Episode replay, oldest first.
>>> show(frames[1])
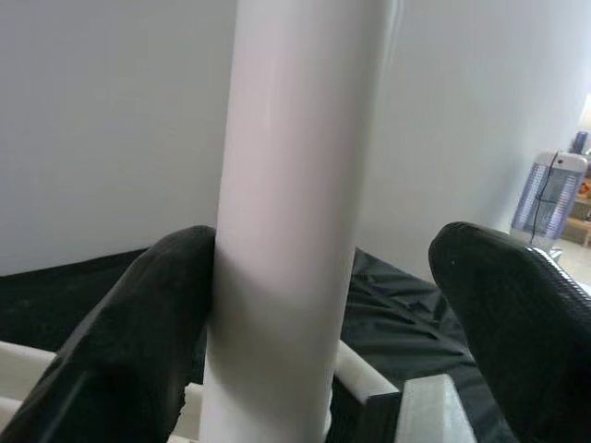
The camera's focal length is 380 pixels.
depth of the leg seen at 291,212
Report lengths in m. Approximately 0.075 metres.
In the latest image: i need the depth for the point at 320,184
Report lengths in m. It's about 0.075 metres away.
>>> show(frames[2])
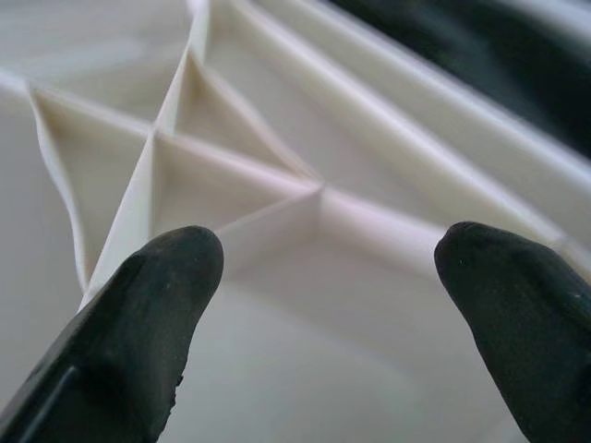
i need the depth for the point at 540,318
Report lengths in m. 0.064 metres, roughly.
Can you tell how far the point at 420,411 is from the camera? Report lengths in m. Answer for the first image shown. The depth is 0.065 metres.
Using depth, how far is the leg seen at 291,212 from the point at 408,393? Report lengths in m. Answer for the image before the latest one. Around 0.040 metres.
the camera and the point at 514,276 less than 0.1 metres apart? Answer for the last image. yes
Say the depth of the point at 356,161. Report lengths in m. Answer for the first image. Approximately 0.077 metres.
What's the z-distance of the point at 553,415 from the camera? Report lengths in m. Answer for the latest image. Depth: 0.061 metres.
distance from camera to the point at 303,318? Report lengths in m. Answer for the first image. 0.079 metres or so.
